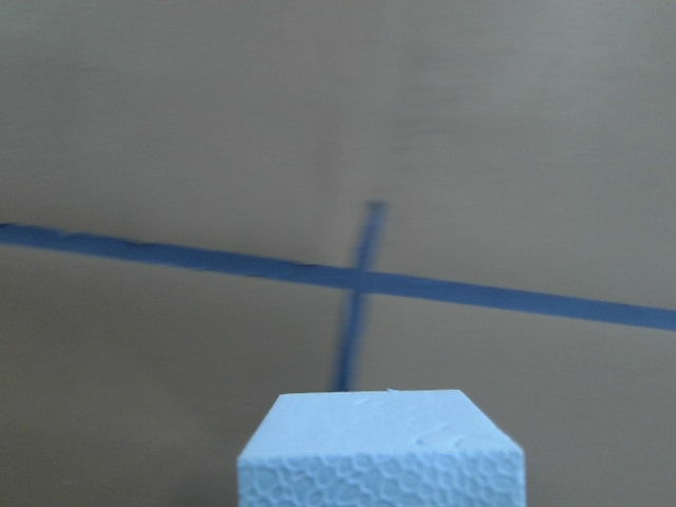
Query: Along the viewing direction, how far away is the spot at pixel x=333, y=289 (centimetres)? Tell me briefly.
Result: I'd say 22.6 cm.
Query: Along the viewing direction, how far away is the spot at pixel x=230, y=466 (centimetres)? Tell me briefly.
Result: Roughly 21.3 cm.
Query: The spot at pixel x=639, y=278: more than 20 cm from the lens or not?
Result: yes
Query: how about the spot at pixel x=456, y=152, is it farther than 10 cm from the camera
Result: yes
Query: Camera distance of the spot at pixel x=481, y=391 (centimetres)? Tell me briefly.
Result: The camera is 22.4 cm from the spot at pixel x=481, y=391.
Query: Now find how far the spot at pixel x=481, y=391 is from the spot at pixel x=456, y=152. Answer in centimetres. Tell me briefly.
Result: About 11.3 cm, straight-line.
